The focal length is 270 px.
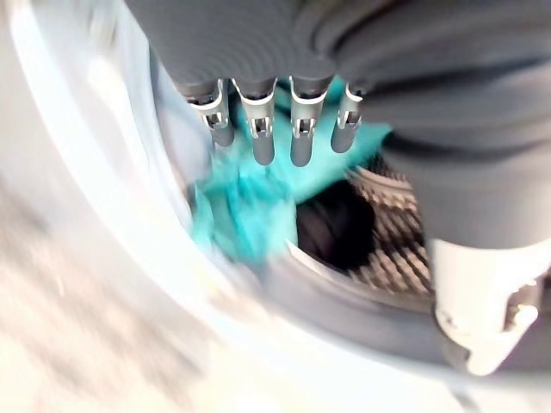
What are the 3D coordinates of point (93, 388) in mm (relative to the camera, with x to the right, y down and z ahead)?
(-253, 224, 362)

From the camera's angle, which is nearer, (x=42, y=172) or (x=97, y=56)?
(x=97, y=56)

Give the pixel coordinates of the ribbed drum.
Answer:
(393,249)

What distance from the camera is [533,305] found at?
0.310 ft

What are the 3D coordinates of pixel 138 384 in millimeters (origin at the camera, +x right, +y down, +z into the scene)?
(-183, 207, 344)

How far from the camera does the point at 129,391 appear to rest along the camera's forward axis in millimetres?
377

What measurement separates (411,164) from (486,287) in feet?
0.19

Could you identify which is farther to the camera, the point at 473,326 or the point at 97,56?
the point at 97,56

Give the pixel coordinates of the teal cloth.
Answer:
(249,206)

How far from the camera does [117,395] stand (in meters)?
0.38

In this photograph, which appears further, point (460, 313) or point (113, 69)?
point (113, 69)

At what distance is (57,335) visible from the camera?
350 millimetres

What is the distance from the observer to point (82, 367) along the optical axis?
359 millimetres

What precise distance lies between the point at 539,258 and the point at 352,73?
3.11 inches

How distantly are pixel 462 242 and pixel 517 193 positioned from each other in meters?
0.02

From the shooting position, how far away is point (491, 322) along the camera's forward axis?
100mm

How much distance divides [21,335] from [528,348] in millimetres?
496

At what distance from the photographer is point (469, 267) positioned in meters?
0.09

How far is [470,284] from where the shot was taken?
9.3 centimetres
